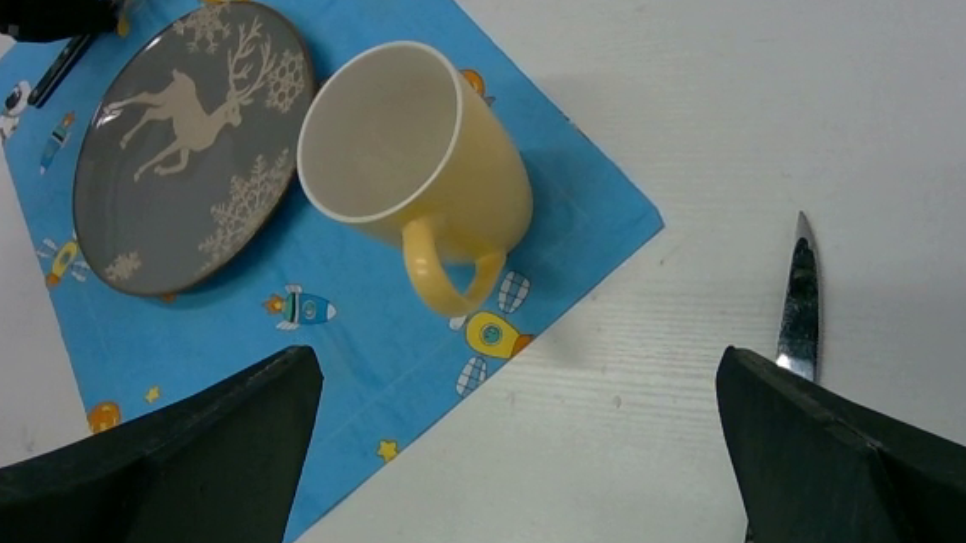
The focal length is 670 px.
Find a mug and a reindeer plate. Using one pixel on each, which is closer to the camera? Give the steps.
Mug: pixel (408, 160), depth ≈ 31.7 cm
Reindeer plate: pixel (189, 150), depth ≈ 45.8 cm
Depths: 31.7 < 45.8
Answer: mug
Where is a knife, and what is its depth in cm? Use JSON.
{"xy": [800, 324], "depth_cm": 27.6}
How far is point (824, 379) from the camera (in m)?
0.270
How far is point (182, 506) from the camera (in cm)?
9.1
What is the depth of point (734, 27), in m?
0.328
